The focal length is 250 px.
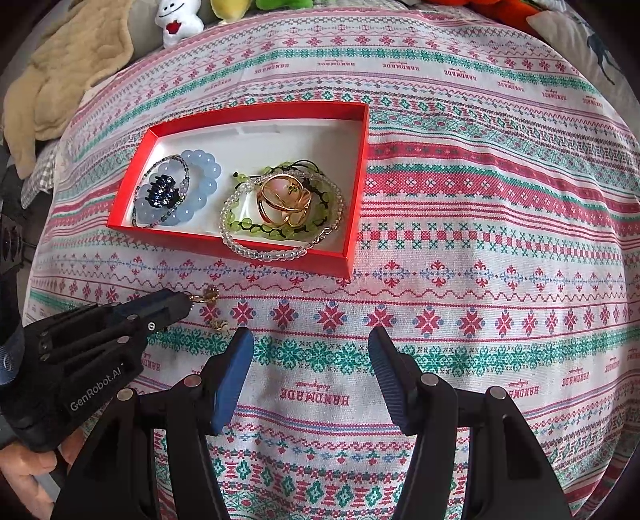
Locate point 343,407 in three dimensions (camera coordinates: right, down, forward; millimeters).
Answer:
(19, 87, 139)

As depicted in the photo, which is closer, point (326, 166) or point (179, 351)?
point (326, 166)

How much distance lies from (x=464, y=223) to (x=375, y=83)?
0.177 metres

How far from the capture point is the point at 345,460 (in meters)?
0.126

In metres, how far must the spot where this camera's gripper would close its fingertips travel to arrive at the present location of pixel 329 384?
0.042

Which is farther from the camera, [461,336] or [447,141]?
[447,141]

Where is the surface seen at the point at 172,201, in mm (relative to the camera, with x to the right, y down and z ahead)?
(-103, -51, 155)

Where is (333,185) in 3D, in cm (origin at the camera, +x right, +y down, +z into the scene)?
(1.2, -4.9, 13.4)

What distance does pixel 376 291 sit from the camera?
15.7 centimetres

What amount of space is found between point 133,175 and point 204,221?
0.099 meters

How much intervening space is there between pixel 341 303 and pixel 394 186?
0.099m

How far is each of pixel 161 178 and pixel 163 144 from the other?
57 millimetres

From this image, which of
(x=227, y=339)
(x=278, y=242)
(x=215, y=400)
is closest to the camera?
(x=215, y=400)

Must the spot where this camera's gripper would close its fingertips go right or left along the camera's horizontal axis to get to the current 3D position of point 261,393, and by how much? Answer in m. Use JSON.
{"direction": "left", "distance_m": 0.037}

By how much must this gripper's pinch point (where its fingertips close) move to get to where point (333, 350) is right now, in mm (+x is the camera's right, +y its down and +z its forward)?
(12, 15, 22)

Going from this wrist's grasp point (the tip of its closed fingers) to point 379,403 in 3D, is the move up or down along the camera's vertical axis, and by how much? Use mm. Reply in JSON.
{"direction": "down", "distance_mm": 49}

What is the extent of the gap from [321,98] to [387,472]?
313 mm

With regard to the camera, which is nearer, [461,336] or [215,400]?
[215,400]

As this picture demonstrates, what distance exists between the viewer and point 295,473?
4.92 inches

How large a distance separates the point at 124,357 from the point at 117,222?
0.420 ft

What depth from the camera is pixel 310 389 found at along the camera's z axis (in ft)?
0.481

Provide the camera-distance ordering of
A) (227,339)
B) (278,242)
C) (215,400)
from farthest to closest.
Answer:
1. (227,339)
2. (278,242)
3. (215,400)

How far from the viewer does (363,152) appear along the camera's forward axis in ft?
0.384

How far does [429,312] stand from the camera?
0.473 feet

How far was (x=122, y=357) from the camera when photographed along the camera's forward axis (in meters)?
0.088

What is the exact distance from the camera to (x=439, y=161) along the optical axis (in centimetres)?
16.6

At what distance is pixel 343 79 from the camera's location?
204 millimetres
